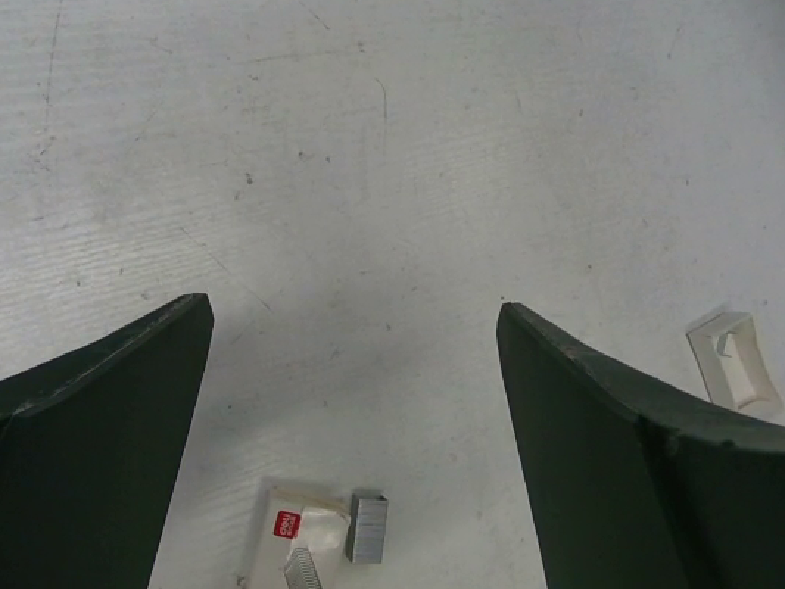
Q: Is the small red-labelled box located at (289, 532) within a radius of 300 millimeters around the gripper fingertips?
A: yep
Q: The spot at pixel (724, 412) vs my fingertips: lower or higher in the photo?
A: lower
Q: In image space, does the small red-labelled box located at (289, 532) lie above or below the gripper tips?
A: below
